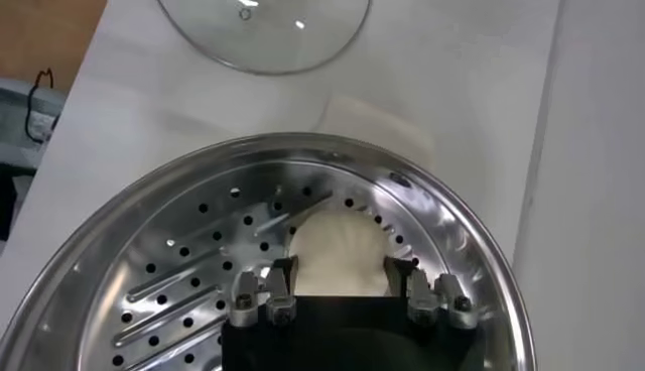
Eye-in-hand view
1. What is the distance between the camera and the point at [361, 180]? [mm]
251 mm.
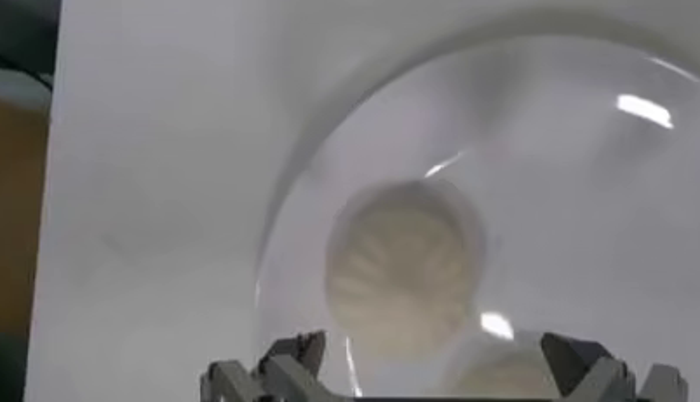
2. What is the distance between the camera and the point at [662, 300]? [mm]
311 mm.
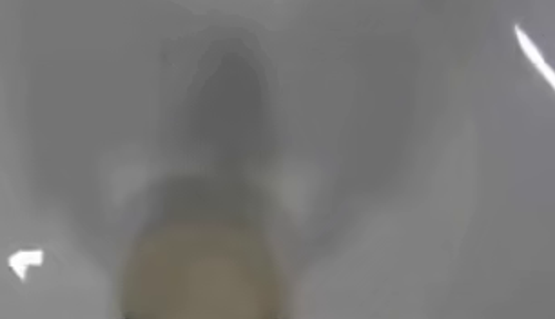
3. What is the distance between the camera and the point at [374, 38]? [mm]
265 mm.
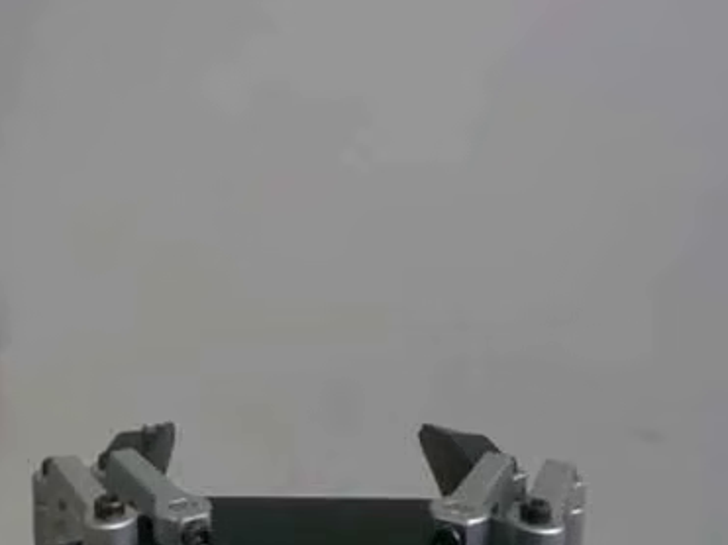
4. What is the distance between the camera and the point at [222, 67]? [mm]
696 mm.
